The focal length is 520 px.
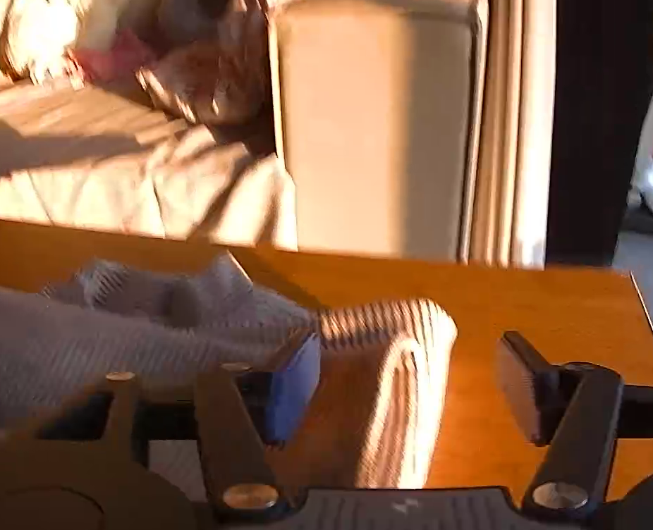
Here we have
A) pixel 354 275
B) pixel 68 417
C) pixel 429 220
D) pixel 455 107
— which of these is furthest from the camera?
pixel 429 220

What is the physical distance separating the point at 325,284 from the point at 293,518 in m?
0.256

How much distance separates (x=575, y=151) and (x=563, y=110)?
10.5cm

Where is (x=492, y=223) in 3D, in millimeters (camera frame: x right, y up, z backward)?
(315, 77, -965)

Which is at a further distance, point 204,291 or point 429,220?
point 429,220

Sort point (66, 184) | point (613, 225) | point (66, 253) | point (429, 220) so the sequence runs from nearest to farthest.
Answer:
point (66, 253) < point (429, 220) < point (66, 184) < point (613, 225)

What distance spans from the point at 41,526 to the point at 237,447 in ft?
0.103

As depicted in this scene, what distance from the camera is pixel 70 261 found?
345mm

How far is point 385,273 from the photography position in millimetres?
316

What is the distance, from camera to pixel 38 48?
3.929ft

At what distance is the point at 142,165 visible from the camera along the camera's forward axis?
714 millimetres

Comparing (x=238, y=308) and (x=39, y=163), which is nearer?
(x=238, y=308)

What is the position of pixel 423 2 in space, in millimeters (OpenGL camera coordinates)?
(100, 287, -517)

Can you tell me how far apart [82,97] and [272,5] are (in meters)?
0.567

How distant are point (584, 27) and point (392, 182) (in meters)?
0.604

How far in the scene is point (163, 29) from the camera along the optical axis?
1124 millimetres

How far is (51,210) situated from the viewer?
0.784 m

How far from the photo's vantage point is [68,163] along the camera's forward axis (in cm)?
75.6

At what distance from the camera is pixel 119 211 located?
0.737 metres

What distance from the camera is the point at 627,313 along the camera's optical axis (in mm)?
262

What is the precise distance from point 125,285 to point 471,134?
1.425 feet

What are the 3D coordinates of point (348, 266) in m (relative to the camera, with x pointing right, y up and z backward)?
(0.014, -0.001, -0.322)
